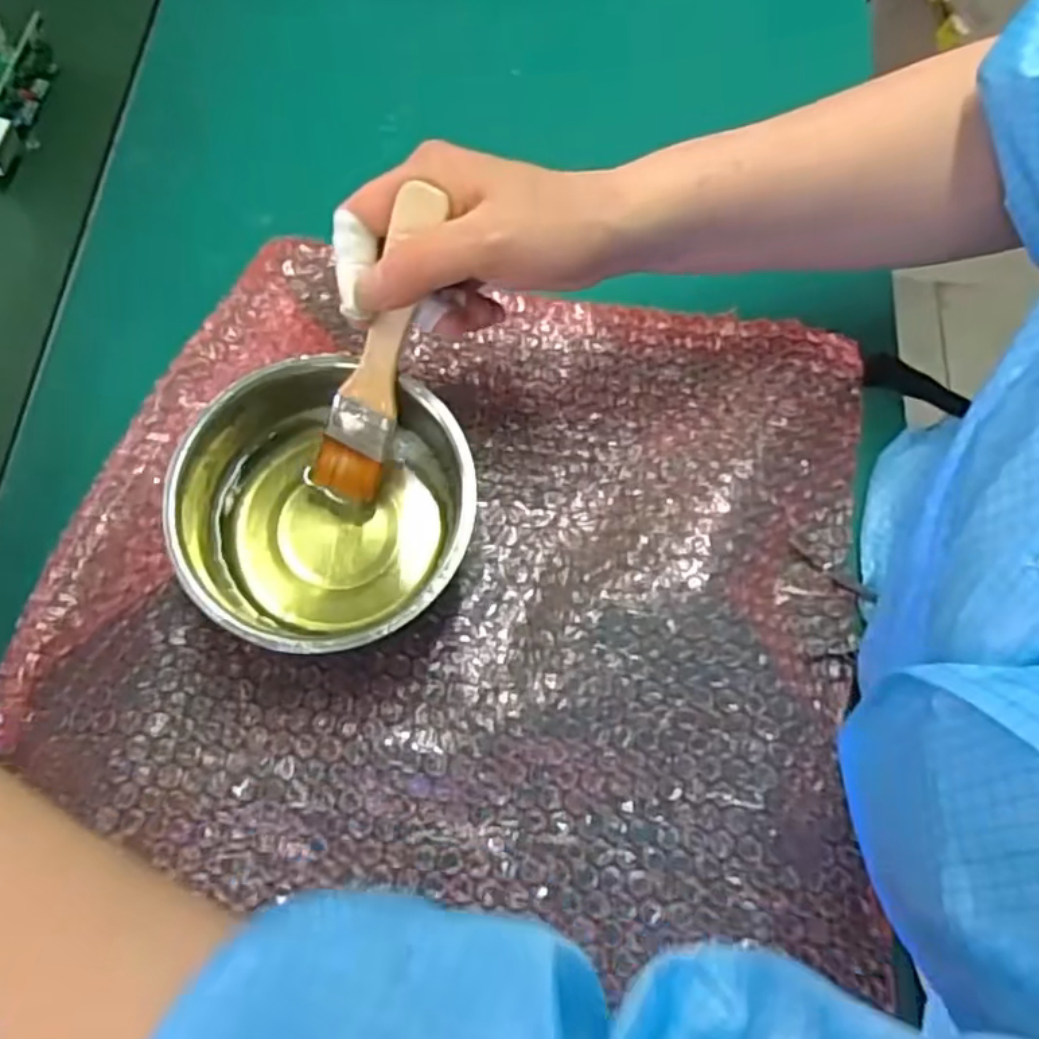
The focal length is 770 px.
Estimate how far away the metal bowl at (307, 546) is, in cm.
34.3
